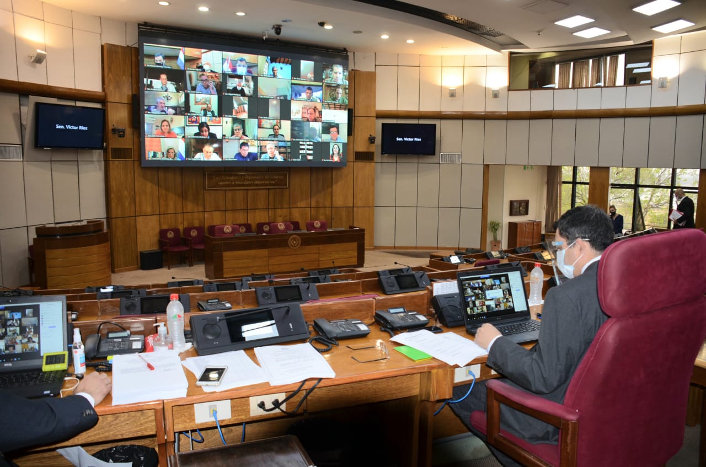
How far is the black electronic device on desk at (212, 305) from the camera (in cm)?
368.6
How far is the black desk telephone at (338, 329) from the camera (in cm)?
284.8
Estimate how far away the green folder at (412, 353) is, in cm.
258.4
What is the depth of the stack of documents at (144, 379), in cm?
220.5
